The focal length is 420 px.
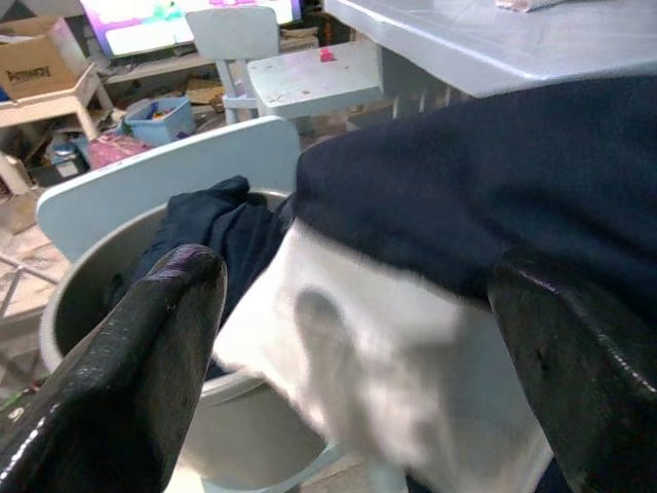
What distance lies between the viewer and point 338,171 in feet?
0.49

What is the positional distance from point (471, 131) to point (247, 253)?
11.85 inches

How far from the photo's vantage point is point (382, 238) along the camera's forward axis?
5.44 inches

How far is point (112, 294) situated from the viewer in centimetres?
47.3

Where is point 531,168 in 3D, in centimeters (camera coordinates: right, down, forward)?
(5.0, -1.9, 10.3)

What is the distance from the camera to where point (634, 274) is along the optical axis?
0.296 feet

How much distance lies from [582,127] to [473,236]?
0.120 feet

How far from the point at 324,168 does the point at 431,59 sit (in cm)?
45.1

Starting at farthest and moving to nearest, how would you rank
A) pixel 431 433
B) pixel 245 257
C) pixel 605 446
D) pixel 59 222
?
pixel 59 222, pixel 245 257, pixel 431 433, pixel 605 446

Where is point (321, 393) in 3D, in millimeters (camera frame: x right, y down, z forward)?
(-4, 64, 179)

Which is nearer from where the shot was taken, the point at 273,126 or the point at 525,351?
the point at 525,351

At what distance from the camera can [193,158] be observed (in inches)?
23.00

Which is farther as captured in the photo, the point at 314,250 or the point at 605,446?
the point at 314,250

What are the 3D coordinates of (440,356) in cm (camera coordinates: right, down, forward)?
(3.6, 3.7, 13.7)

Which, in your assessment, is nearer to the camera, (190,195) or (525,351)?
(525,351)

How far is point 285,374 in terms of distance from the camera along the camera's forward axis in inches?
7.41

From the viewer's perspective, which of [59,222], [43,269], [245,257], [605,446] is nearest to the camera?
[605,446]

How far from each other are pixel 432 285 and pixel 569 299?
0.191 ft

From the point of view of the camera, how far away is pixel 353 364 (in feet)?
0.55

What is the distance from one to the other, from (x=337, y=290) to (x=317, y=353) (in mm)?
32

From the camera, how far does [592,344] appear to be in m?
0.07

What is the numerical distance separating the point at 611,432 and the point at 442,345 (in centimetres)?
7.2

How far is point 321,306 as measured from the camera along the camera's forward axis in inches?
6.72
